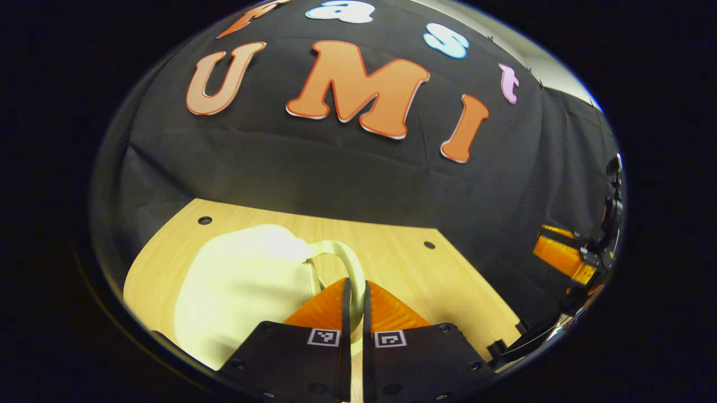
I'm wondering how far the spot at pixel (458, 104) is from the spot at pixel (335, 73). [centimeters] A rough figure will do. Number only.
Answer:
43
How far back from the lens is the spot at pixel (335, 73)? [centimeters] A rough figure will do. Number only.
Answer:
37
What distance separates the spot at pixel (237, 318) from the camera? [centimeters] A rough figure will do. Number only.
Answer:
10
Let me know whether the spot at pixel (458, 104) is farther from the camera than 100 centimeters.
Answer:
Nope.
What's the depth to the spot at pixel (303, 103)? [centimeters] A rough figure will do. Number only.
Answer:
42
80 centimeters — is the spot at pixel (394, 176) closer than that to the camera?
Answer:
Yep.
